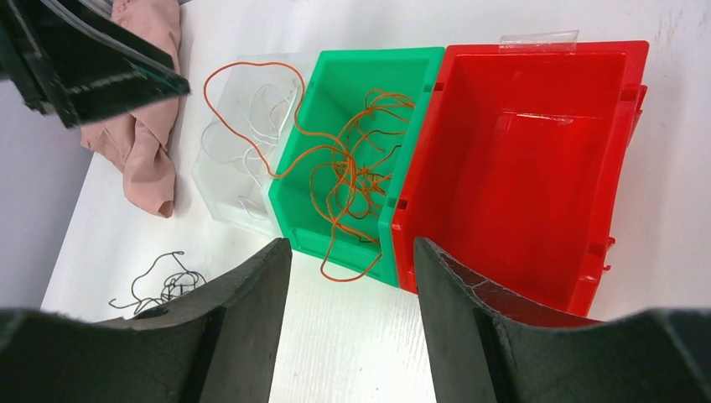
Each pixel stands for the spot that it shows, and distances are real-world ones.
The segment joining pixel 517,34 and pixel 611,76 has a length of 12.5 cm.
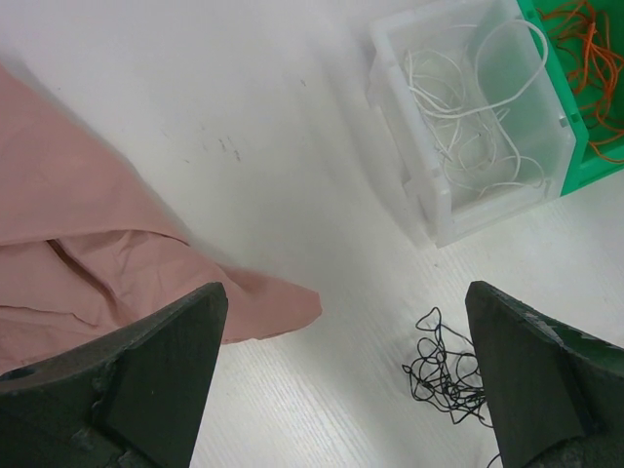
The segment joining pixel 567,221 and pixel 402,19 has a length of 24.2 cm.
